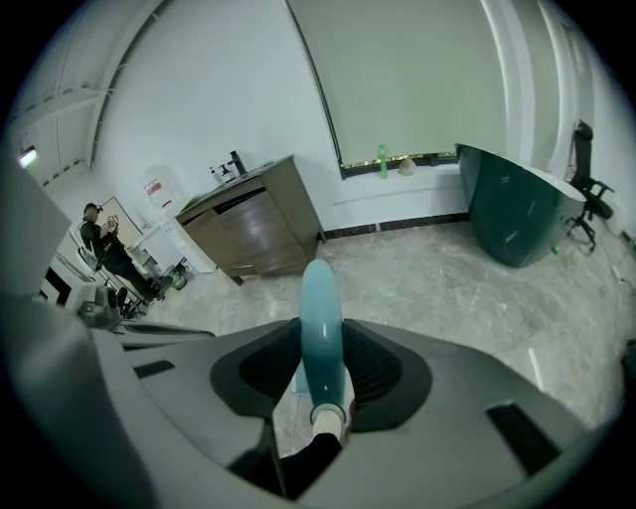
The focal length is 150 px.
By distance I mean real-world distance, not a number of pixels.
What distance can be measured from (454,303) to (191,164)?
2.162m

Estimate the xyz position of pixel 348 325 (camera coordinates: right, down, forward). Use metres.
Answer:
(0.019, 0.053, 0.096)

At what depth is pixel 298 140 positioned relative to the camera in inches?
33.32

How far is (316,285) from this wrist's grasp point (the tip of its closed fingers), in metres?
0.026

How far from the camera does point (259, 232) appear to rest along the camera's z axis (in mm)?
765

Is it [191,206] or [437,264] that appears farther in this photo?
[437,264]

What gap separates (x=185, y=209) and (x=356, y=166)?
4.203ft

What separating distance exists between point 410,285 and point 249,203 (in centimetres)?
98.2

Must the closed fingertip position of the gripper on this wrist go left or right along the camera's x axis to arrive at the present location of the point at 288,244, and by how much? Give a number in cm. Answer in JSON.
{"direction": "left", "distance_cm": 16.8}

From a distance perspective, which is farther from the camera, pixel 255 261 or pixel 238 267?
pixel 238 267

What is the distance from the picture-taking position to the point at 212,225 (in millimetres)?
795

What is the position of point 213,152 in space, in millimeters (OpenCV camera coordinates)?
(-847, -764, 912)

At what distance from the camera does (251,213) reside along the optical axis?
696mm

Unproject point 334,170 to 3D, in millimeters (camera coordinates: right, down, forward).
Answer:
(95, -542, 959)

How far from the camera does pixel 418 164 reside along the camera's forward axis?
1.040 metres

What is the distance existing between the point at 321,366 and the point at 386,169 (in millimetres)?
1183

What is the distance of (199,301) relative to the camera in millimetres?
1235

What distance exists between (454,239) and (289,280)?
1.316 metres

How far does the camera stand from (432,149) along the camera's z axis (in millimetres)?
856

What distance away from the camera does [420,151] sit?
89.0cm

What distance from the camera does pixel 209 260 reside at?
4.890ft

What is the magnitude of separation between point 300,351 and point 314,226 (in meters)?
1.038

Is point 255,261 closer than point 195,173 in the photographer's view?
Yes

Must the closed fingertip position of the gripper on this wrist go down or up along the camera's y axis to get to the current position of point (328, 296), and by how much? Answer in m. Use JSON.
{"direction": "up", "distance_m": 0.018}

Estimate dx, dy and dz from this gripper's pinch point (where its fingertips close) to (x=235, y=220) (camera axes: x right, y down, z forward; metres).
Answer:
(-0.443, -0.207, 0.613)

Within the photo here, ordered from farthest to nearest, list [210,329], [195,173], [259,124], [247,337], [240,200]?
[195,173], [210,329], [259,124], [240,200], [247,337]

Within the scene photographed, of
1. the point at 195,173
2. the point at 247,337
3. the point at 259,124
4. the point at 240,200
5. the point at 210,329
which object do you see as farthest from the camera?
the point at 195,173
